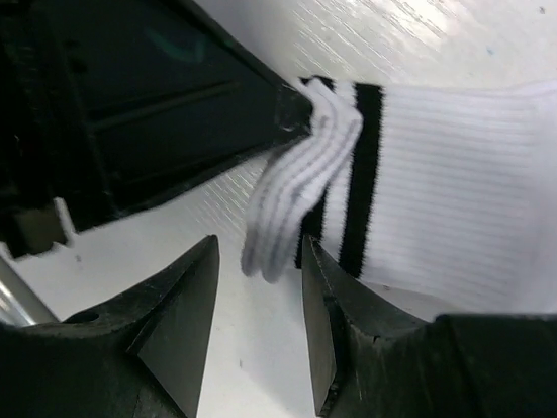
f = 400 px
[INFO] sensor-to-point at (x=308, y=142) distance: 150mm
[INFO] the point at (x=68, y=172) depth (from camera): 84mm
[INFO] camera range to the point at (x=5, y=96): 72mm
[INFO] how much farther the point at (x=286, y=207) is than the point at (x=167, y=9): 57mm
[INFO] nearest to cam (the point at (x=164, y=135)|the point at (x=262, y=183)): the point at (x=164, y=135)
